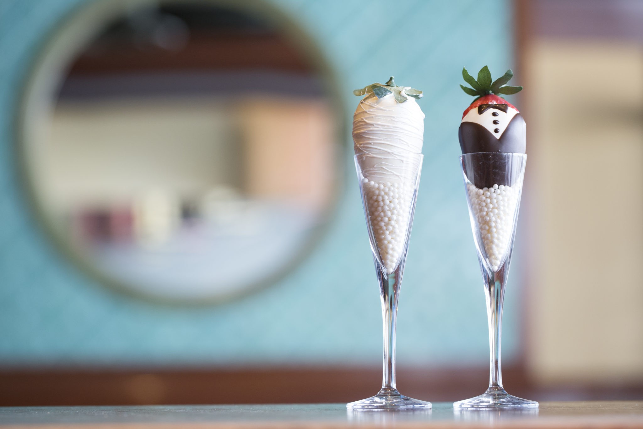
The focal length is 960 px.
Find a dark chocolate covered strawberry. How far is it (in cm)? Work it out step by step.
Position in the image: (491, 116)
Edges: (483, 67), (497, 151)
Apparent size = sqrt((497 - 483)**2 + (151 - 67)**2) = 85 px
Actual size ~ 6.3 cm
Depth = focal length * actual size / apparent size = 960 * 6.3 / 85 = 71.2 cm
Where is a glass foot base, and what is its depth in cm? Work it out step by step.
Position in the image: (388, 402)
Edges: (346, 404), (429, 402)
Apparent size = sqrt((429 - 346)**2 + (404 - 402)**2) = 83 px
Actual size ~ 6.0 cm
Depth = focal length * actual size / apparent size = 960 * 6.0 / 83 = 69.4 cm
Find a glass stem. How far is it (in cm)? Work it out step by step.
Position in the image: (389, 319)
Edges: (385, 269), (389, 390)
Apparent size = sqrt((389 - 385)**2 + (390 - 269)**2) = 121 px
Actual size ~ 8.8 cm
Depth = focal length * actual size / apparent size = 960 * 8.8 / 121 = 69.8 cm
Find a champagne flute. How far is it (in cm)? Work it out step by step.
Position in the image: (389, 252)
Edges: (389, 151), (389, 408)
Apparent size = 408 - 151 = 257 px
Actual size ~ 18.8 cm
Depth = focal length * actual size / apparent size = 960 * 18.8 / 257 = 70.2 cm
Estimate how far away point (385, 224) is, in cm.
70.2
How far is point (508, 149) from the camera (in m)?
0.70
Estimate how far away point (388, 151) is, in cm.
70.1
